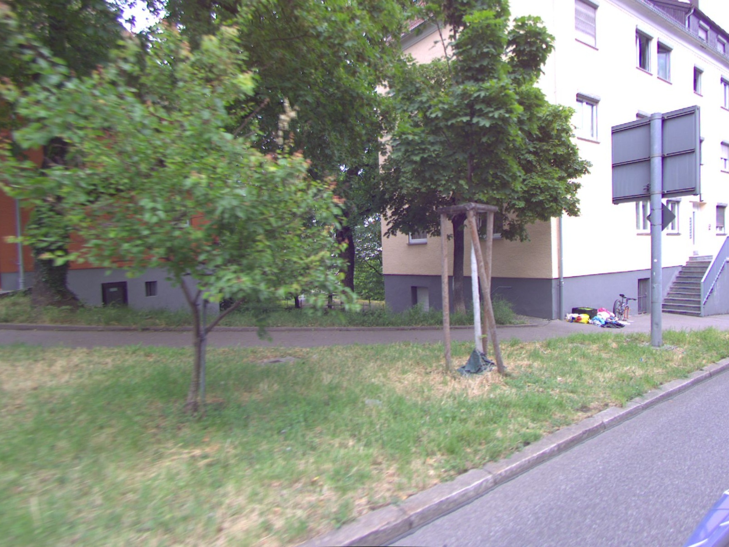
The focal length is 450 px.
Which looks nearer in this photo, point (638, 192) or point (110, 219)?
point (110, 219)

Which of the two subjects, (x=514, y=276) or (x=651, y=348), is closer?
(x=651, y=348)

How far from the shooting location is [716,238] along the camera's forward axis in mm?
19244

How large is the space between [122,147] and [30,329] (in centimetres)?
747

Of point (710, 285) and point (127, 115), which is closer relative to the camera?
point (127, 115)

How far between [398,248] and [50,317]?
462 inches

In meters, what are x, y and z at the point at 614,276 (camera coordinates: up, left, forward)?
(-0.09, -8.10, 14.41)

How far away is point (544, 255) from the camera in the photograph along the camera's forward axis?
12.6m

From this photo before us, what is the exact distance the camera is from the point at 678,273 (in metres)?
17.0

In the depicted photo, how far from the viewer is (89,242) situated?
3217 millimetres

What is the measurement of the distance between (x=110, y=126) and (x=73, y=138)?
41 cm

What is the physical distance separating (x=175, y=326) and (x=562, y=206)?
838 cm

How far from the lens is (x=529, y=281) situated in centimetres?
1310

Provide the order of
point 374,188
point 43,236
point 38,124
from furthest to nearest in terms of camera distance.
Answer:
point 374,188 > point 43,236 > point 38,124

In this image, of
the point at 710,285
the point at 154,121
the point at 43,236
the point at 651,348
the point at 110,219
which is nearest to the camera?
the point at 154,121

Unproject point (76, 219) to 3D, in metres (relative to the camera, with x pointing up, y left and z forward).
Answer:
(0.41, 2.29, 3.66)

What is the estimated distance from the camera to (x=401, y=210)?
12149mm

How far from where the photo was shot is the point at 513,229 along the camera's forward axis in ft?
37.9

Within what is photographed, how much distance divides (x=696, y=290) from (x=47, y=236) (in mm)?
19492

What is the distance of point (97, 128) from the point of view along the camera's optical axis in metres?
3.33

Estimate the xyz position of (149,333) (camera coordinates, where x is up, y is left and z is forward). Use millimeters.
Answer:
(-1121, 4153, 8905)

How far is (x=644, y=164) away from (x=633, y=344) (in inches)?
135

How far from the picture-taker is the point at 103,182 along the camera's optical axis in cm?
388
